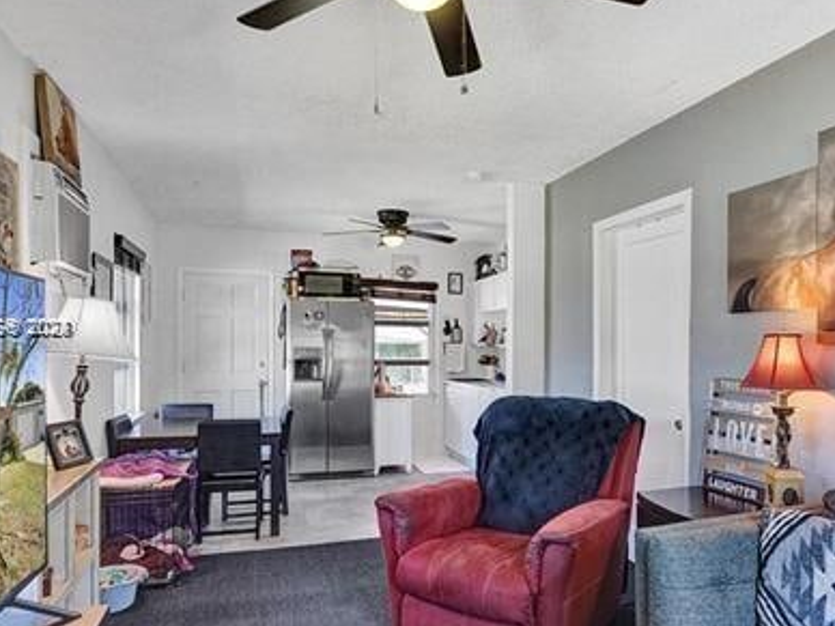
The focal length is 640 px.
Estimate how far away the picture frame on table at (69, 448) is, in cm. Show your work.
Edge pixels: (60, 421), (74, 467)
True size ≈ 19.6 cm
Apparent size = √((74 - 60)² + (467 - 421)²) = 48 px
Distance = focal length · true size / apparent size = 640 · 19.6 / 48 = 261.3 cm
